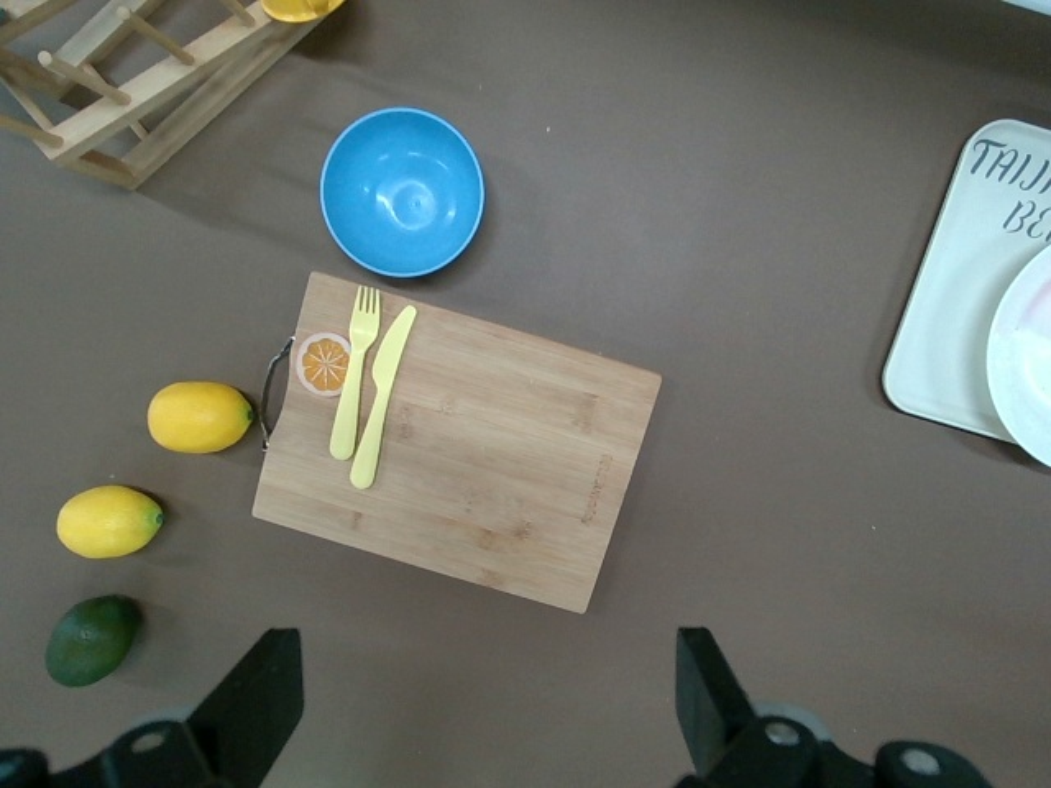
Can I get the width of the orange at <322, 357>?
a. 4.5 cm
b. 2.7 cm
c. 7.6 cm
a.
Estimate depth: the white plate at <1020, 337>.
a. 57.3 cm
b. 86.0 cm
a.
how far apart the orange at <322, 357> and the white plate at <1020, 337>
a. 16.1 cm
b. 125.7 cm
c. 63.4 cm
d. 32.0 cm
c.
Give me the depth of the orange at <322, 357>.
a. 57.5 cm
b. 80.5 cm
a.
